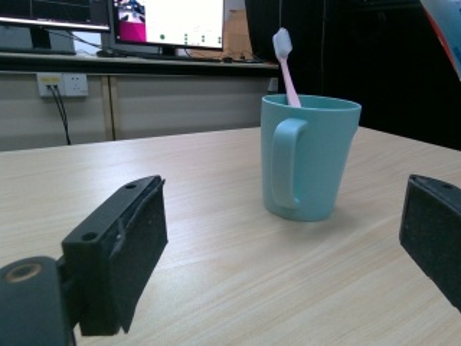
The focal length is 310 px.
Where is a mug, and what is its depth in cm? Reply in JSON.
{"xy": [309, 133], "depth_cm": 23.9}
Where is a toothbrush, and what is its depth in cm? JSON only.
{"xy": [283, 45], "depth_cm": 31.0}
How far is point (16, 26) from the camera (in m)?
1.356
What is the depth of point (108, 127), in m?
1.375
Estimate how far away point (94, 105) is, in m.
1.311
